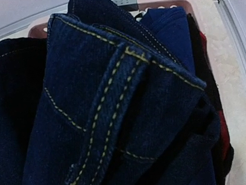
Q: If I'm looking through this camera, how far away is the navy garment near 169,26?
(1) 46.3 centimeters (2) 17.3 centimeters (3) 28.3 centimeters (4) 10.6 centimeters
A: (2) 17.3 centimeters
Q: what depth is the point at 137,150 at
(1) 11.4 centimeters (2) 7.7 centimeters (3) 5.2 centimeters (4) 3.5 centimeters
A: (2) 7.7 centimeters
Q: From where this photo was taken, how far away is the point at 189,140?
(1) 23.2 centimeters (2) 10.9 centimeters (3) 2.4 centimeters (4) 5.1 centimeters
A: (2) 10.9 centimeters
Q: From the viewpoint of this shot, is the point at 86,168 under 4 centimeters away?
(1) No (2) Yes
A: (1) No
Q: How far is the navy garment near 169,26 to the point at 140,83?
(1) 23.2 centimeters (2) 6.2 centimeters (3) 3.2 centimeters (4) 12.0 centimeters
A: (4) 12.0 centimeters
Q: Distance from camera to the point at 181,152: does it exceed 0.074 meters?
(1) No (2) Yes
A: (2) Yes
